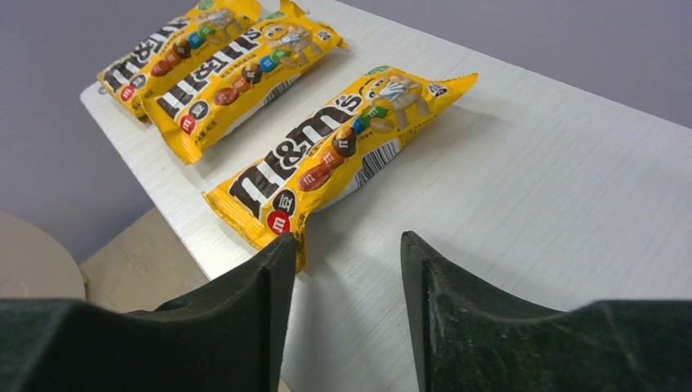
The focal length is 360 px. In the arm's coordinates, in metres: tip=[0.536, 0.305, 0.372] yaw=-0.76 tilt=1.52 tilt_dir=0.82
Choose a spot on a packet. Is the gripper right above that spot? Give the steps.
Packet: at (342, 144)
Spot straight below the gripper: (353, 249)
Offset right in the picture ≈ 0.001 m
Offset up in the picture ≈ 0.034 m
Picture right, in the arm's axes = (cos(yaw), sin(yaw)) = (cos(-0.76), sin(-0.76)) = (0.725, -0.689)
Picture up, in the arm's axes = (-sin(yaw), cos(yaw)) = (0.689, 0.725)
Move = offset right × picture right + offset up × picture up = 0.001 × (0.725, -0.689) + 0.034 × (0.689, 0.725) = (0.024, 0.024) m
New position = tip + move = (0.536, 0.305) + (0.024, 0.024) = (0.560, 0.329) m
Distance to move = √(0.024² + 0.024²) = 0.034 m
Lined up (within 0.02 m)? 0.034 ≥ 0.02, so no
